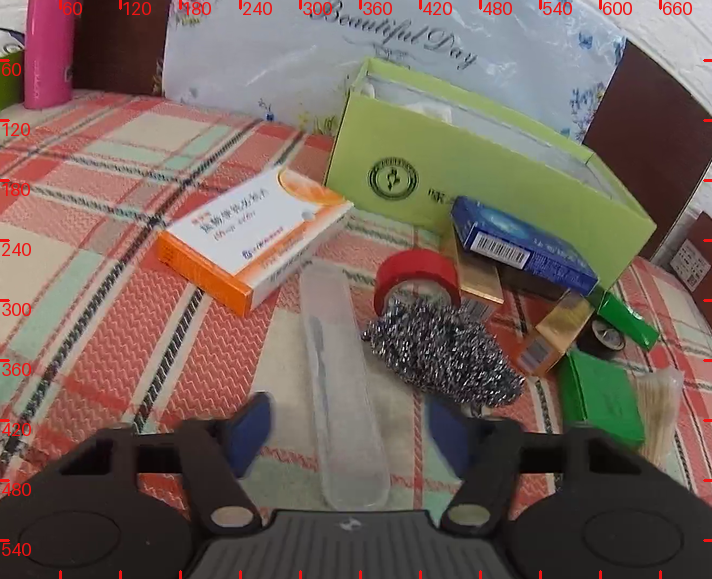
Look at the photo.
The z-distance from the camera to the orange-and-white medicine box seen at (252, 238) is two hundred thirteen millimetres.
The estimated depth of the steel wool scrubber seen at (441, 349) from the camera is one hundred seventy-seven millimetres.
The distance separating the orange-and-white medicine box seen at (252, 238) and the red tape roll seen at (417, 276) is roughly ninety-one millimetres.
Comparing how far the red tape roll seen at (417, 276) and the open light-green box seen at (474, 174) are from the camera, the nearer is the red tape roll.
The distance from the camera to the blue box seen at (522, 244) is two hundred forty-three millimetres.
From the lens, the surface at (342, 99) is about three hundred ninety-two millimetres away.
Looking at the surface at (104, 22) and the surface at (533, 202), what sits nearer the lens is the surface at (533, 202).
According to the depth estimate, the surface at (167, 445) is eighty-two millimetres from the camera.
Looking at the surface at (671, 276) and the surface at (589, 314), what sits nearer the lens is the surface at (589, 314).
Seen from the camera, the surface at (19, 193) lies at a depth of two hundred five millimetres.
